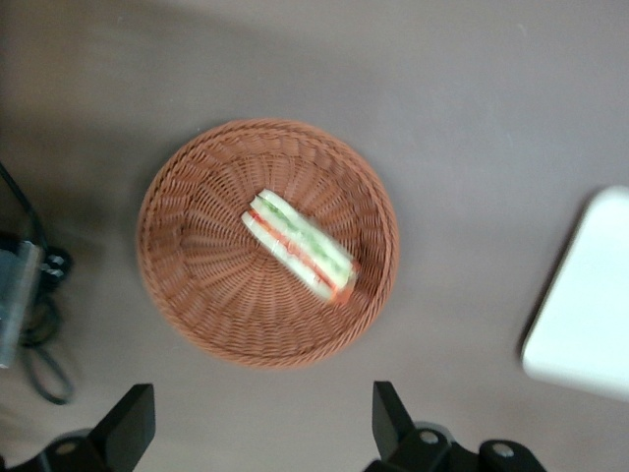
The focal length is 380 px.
The sandwich: how long?
Answer:
Around 150 millimetres long.
Does the sandwich fit in 110 millimetres of space side to side?
Answer:
yes
The round reddish-brown basket: how wide?
Answer:
Close to 291 millimetres.
Let me know the depth of the round reddish-brown basket.
Answer:
About 476 millimetres from the camera.
